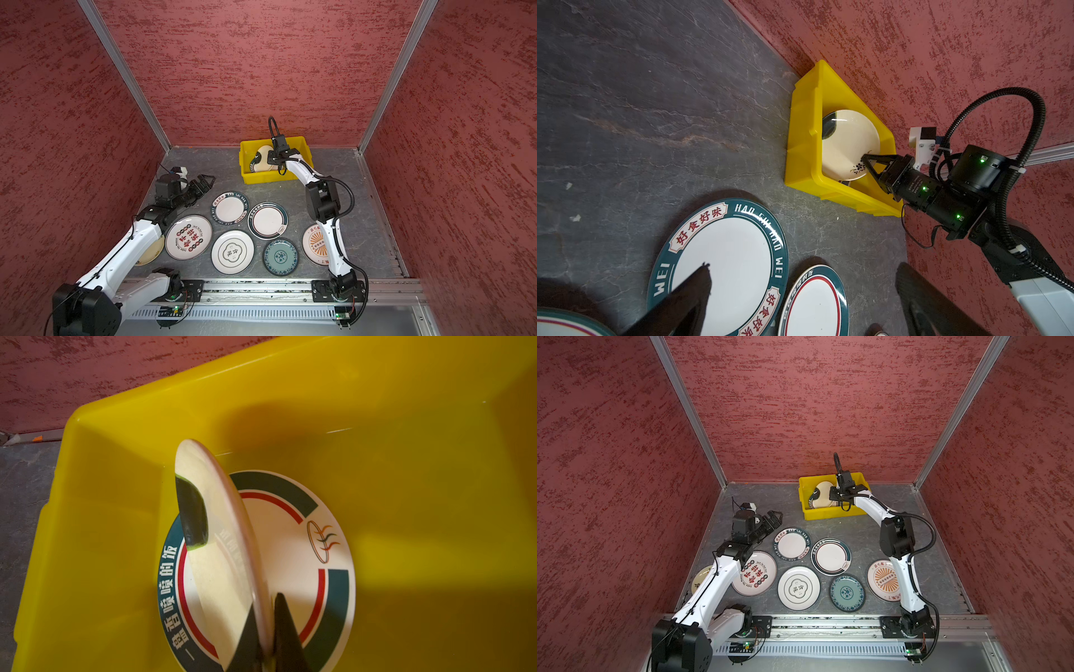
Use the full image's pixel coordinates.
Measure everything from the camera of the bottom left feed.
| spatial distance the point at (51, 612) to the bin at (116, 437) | 13.7 cm. |
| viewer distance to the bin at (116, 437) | 17.8 cm. |
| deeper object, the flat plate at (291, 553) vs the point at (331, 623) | The flat plate at (291, 553). |
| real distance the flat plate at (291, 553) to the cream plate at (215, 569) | 6.6 cm. |
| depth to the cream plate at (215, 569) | 15.6 cm. |
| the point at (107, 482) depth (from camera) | 17.5 cm. |
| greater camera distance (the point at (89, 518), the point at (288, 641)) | The point at (89, 518). |
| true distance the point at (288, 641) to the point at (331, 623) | 9.3 cm. |
